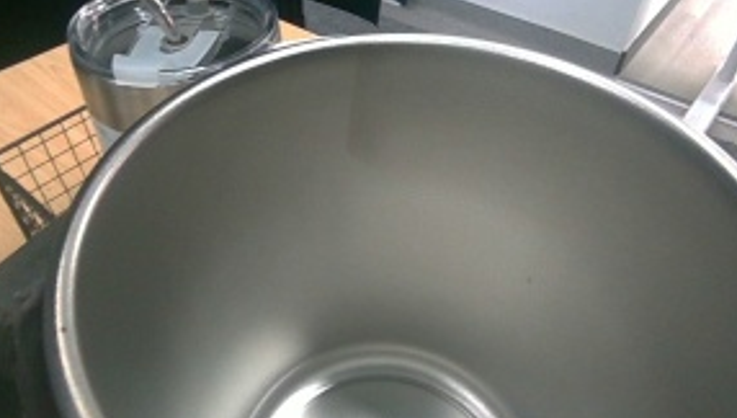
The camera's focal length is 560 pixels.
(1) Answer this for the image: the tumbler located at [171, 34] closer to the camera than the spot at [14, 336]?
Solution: nope
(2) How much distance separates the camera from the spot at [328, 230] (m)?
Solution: The depth is 0.11 m.
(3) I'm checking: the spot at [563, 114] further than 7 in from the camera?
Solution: nope
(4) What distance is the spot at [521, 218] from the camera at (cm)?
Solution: Close to 10 cm.
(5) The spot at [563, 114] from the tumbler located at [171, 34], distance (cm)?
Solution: Roughly 18 cm.
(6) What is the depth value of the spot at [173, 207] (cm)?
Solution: 8 cm.
